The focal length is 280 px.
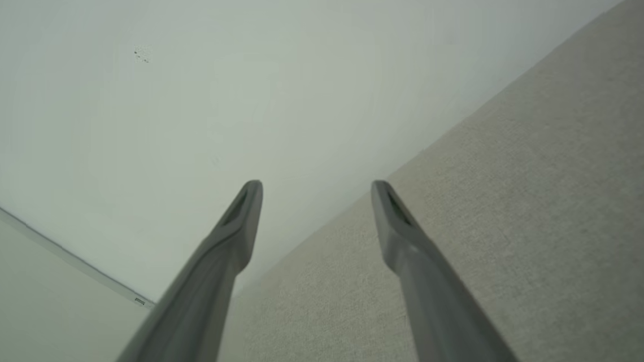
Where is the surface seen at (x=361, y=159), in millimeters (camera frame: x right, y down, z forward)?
(92, -50, 638)

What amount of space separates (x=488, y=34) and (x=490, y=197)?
377 millimetres

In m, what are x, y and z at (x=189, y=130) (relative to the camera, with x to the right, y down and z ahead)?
(-0.322, -0.123, 0.655)

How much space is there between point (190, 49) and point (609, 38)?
669 millimetres

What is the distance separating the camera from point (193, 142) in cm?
66.9

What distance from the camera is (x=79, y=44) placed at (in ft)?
1.893

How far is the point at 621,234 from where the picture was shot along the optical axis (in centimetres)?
17.5

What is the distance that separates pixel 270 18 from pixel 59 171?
78.0 cm

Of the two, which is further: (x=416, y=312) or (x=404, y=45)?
(x=404, y=45)

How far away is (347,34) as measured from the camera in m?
0.513

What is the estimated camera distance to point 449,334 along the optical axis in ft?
0.193

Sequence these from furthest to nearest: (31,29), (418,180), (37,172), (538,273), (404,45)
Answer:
(37,172) → (31,29) → (404,45) → (418,180) → (538,273)

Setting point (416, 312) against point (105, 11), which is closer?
point (416, 312)

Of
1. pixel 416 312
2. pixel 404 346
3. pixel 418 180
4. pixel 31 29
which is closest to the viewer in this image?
pixel 416 312

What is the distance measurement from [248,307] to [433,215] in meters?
0.418

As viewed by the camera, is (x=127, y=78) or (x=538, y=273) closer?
(x=538, y=273)

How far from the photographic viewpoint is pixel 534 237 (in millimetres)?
215

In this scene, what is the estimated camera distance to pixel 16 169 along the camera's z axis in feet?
2.583

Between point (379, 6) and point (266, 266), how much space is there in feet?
2.442

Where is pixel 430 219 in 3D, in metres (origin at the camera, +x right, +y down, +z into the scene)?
(0.122, 0.043, 0.314)

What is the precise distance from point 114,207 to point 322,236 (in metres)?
0.703

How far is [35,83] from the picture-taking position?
63.8 centimetres

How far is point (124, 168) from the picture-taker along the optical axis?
0.734 metres
